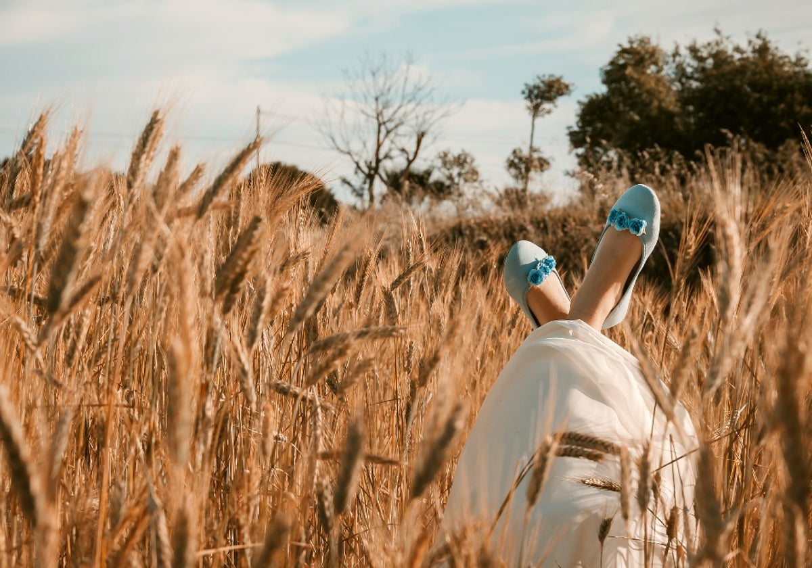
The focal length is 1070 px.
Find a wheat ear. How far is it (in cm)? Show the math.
Pixel: (350, 467)
Opposite edges: (340, 514), (360, 418)
Size in the image = sqrt((360 - 340)^2 + (514 - 418)^2) = 98 px
Real size ≈ 6.9 cm
Distance = focal length * real size / size in the image = 1070 * 6.9 / 98 = 75.3 cm
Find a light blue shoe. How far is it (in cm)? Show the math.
Pixel: (638, 224)
Opposite edges: (616, 324), (641, 185)
Size in the image = sqrt((641 - 616)^2 + (324 - 185)^2) = 141 px
Real size ≈ 23.7 cm
Distance = focal length * real size / size in the image = 1070 * 23.7 / 141 = 179.9 cm
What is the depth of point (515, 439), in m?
1.08
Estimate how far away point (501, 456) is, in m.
1.07
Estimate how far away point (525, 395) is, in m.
1.11
